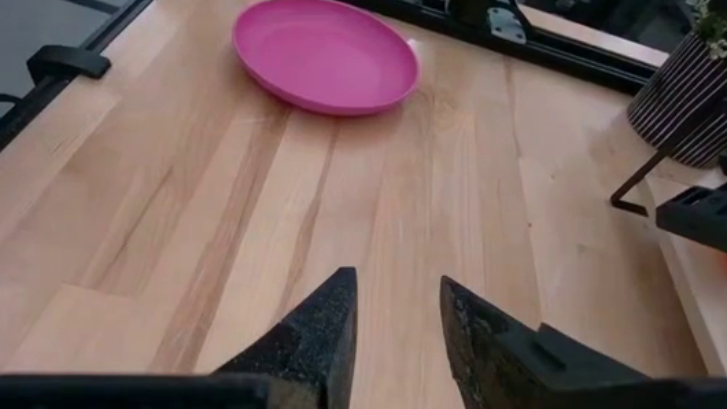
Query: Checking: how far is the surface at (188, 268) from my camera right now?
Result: Close to 28.8 centimeters.
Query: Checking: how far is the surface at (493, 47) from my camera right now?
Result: Close to 58.9 centimeters.
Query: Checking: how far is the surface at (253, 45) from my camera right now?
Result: Close to 44.4 centimeters.
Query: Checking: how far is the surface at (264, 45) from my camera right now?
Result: Close to 45.2 centimeters.
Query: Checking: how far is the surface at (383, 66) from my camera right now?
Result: Close to 48.3 centimeters.
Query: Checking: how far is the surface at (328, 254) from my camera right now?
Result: Close to 32.4 centimeters.
